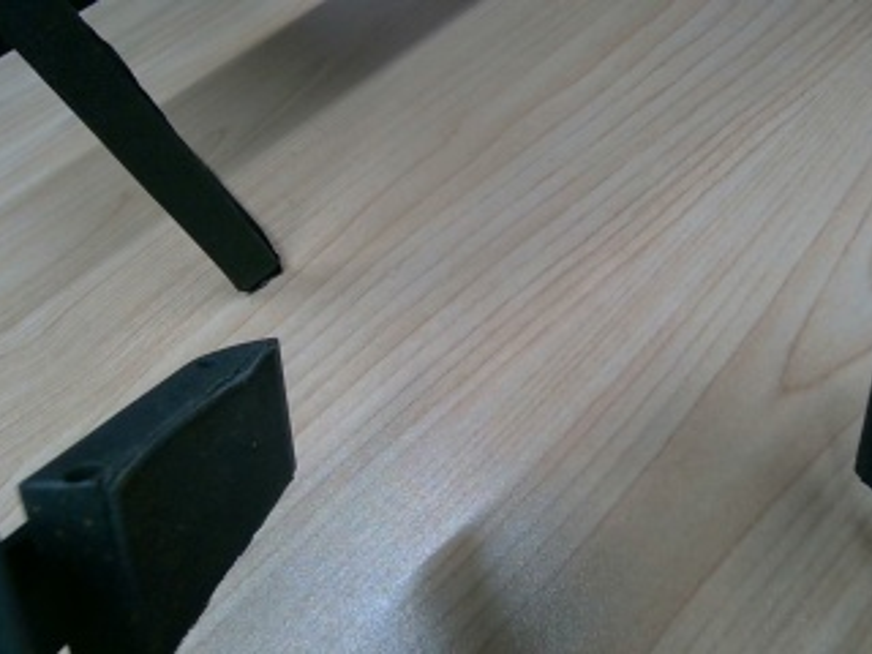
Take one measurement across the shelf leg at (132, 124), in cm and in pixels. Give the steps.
Actual size ≈ 1.7 cm
Edges: (109, 148), (154, 104)
Apparent size = √((154 - 109)² + (148 - 104)²) = 63 px
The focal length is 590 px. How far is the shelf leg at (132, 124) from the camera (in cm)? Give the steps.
Distance = focal length · actual size / apparent size = 590 · 1.7 / 63 = 15.9 cm
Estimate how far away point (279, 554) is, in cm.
14.8
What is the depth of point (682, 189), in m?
0.185
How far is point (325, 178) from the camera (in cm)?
23.1
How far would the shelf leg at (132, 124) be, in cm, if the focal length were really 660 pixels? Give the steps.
Distance = focal length · actual size / apparent size = 660 · 1.7 / 63 = 17.8 cm
